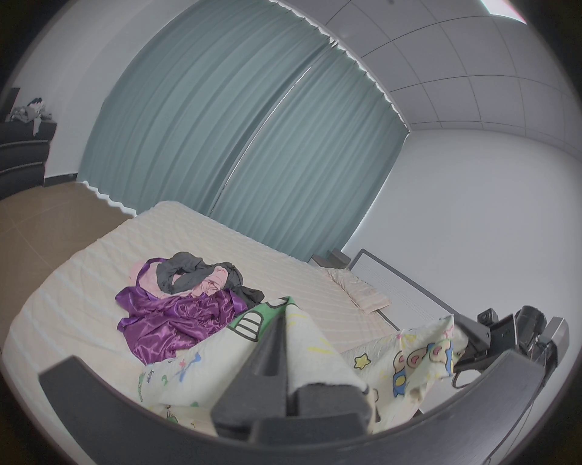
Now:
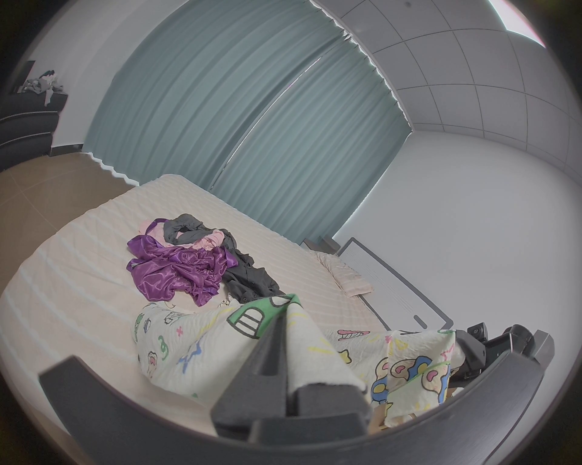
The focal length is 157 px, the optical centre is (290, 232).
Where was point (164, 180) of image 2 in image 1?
[159, 209]
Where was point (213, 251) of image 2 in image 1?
[216, 296]
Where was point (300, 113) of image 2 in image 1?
[297, 126]
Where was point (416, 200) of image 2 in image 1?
[424, 203]
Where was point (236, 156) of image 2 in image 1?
[234, 176]
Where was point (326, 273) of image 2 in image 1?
[340, 291]
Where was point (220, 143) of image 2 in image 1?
[217, 164]
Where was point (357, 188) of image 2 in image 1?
[362, 197]
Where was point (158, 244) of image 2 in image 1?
[151, 295]
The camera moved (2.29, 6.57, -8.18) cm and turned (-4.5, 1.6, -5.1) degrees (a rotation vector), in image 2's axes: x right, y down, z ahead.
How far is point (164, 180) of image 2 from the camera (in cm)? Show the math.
Same point in image 1: (159, 209)
Lens distortion: too large to triangulate
Estimated depth: about 81.0 cm
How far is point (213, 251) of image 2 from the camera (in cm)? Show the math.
Same point in image 1: (216, 296)
Lens distortion: too large to triangulate
Estimated depth: about 49.1 cm
